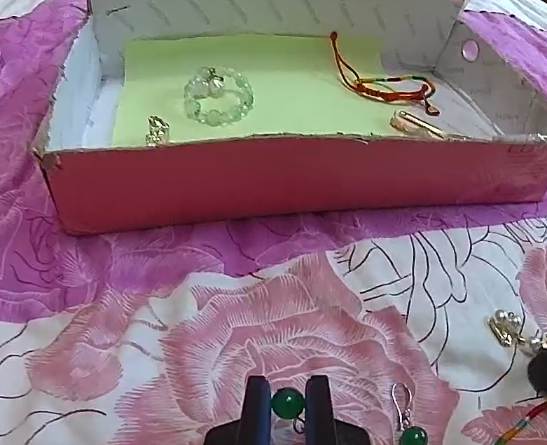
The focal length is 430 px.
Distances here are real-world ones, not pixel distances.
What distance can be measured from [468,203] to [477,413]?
119mm

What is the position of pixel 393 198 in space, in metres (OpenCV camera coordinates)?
(0.058, -0.012, 0.202)

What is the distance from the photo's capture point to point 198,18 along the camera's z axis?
274 millimetres

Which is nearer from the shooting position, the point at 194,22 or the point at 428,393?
the point at 428,393

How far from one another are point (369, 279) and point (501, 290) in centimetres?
6.6

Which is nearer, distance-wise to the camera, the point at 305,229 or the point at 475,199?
the point at 305,229

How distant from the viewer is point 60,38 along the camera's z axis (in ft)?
1.029

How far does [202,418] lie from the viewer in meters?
0.128

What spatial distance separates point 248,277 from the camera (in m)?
0.173

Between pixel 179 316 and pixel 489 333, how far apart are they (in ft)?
0.417

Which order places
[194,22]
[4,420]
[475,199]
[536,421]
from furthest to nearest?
[194,22], [475,199], [536,421], [4,420]

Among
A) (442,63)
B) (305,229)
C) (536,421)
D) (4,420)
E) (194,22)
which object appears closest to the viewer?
(4,420)

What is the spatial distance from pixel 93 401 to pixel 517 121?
0.295 m

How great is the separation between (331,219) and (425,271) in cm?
4.9

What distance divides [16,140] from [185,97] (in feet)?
0.340

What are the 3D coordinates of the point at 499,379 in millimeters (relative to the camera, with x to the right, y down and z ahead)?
(91, 60, 147)

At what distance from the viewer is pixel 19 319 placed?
145 millimetres

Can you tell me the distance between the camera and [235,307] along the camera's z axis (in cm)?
16.2

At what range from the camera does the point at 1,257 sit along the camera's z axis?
0.536 ft

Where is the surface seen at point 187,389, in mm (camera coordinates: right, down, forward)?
(-29, 55, 134)

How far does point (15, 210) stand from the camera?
18.0cm

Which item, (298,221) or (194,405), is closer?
(194,405)

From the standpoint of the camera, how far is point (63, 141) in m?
0.185
